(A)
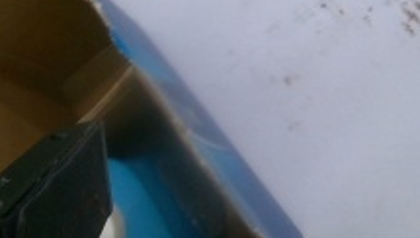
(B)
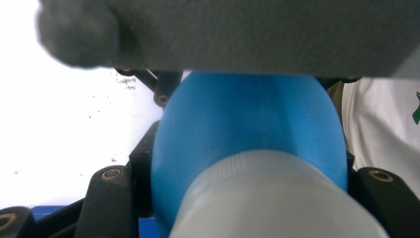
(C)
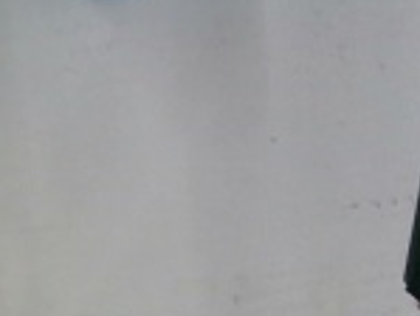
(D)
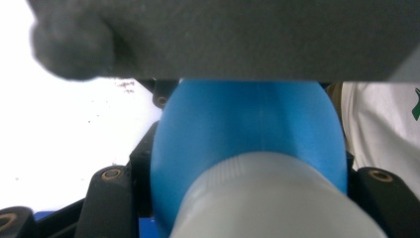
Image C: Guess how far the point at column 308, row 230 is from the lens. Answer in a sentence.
The camera is 34.6 cm from the point at column 308, row 230.
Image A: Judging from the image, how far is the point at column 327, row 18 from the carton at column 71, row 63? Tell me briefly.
Roughly 23.4 cm in a straight line.
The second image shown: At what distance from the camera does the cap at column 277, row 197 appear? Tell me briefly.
Maybe 5.2 cm.
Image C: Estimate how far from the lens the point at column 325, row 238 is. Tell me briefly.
Looks like 34.8 cm.
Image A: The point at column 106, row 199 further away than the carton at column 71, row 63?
No.
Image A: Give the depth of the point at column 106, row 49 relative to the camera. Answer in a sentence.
Its depth is about 40.4 cm.
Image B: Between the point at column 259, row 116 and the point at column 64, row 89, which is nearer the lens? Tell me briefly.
The point at column 259, row 116, I think.
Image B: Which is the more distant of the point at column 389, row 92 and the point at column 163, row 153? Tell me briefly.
The point at column 389, row 92.
